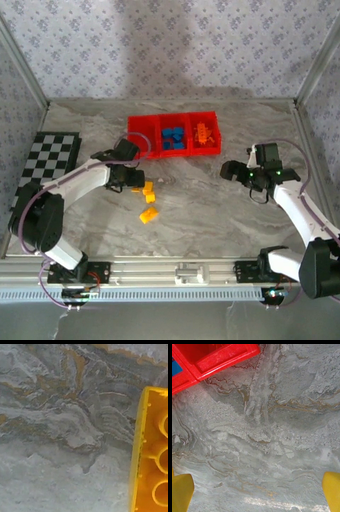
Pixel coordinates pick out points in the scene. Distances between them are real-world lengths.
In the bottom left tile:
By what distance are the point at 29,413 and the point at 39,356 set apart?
0.095 ft

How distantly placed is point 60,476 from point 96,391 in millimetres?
49

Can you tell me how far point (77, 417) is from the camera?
0.14 metres

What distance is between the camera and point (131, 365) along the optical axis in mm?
136

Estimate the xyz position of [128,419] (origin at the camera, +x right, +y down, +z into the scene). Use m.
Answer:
(0.023, -0.005, 0.141)

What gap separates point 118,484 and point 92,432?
0.104 feet

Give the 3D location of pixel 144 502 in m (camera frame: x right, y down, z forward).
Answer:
(0.028, 0.035, 0.125)

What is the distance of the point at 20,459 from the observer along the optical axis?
14.7 centimetres

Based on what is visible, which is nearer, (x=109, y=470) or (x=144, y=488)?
(x=144, y=488)

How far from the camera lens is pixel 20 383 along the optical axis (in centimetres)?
14.1

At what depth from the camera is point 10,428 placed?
145mm

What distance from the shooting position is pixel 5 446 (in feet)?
0.48

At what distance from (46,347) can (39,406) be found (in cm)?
2.9

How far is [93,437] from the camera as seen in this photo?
14.3 centimetres

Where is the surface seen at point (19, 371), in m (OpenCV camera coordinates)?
(-0.032, -0.028, 0.140)

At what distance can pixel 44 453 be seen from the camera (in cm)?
14.6

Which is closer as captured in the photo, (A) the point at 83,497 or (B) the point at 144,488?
(B) the point at 144,488

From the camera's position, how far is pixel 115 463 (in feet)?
0.47

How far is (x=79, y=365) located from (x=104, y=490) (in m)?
0.07

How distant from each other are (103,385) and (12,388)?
4.6 cm
